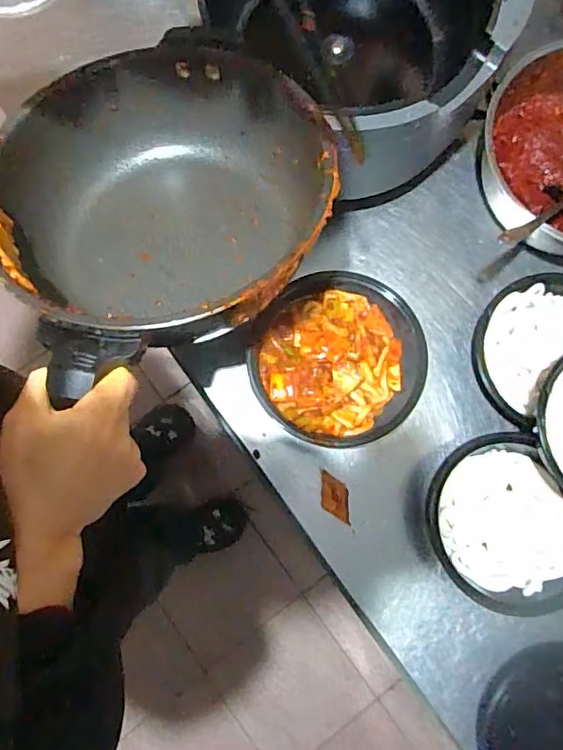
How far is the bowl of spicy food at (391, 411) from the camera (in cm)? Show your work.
Opposite edges: (246, 358), (428, 358)
Physical size ~ 18.9 cm
Size in pixels = 428 - 246 = 182 px
Focal length ~ 520 px
Depth = focal length * physical size / size in pixels = 520 * 18.9 / 182 = 54.0 cm
